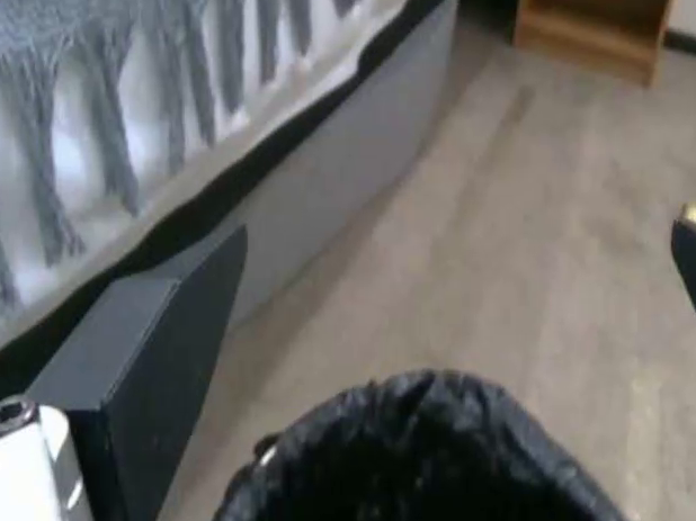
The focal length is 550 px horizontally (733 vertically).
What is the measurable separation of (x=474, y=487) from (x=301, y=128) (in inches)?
16.26

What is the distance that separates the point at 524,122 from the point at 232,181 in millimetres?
883

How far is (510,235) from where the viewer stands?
0.95 metres

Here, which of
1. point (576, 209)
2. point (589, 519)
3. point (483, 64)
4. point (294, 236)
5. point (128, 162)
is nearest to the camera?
point (589, 519)

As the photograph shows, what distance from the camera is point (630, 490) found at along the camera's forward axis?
0.63m

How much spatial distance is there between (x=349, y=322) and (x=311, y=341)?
61mm

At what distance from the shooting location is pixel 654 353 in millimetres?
774

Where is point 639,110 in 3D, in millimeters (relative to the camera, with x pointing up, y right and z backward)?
(284, 735, -1308)

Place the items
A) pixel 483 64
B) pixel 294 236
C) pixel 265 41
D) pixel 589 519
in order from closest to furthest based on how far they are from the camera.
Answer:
pixel 589 519, pixel 265 41, pixel 294 236, pixel 483 64

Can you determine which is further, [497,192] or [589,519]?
[497,192]

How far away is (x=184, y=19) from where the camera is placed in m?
0.40

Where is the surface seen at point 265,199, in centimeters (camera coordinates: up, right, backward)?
(6.0, -10.4, -72.4)

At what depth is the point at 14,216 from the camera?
0.32 meters

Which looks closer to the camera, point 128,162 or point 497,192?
point 128,162

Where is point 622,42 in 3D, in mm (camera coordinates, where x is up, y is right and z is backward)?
(457, 764, -1442)

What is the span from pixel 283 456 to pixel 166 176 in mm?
170

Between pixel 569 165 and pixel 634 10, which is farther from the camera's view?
pixel 634 10

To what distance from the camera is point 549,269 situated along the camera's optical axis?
0.89m

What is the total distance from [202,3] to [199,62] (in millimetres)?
33

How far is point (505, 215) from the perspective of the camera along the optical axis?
989 mm

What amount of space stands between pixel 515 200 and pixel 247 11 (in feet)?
2.28

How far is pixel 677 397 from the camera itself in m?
0.72

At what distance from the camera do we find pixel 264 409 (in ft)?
2.30
